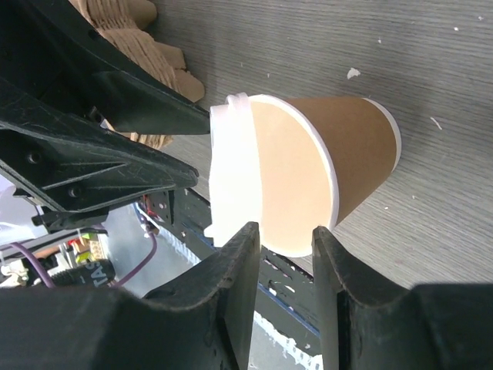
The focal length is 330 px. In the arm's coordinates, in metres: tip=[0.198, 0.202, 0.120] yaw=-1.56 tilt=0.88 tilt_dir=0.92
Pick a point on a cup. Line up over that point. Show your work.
Cup: pixel (328, 138)
Going straight down, the gripper lands at: (297, 223)
Error right in the image: about 0.005 m
Error up in the image: about 0.038 m
Image right, in the arm's axes = (cos(yaw), sin(yaw)) = (cos(-1.56), sin(-1.56)) = (0.011, -1.000)
Image up, in the arm's axes = (-sin(yaw), cos(yaw)) = (1.000, 0.011)
Move = error right * image right + error up * image up = 0.005 * (0.011, -1.000) + 0.038 * (1.000, 0.011) = (0.038, -0.005) m
Goal = tip + move = (0.198, 0.202) + (0.038, -0.005) = (0.236, 0.197) m
Length of the move = sqrt(0.038^2 + (-0.005)^2) = 0.038 m
Lined up already (within 0.02 m)? 0.038 >= 0.02, so no
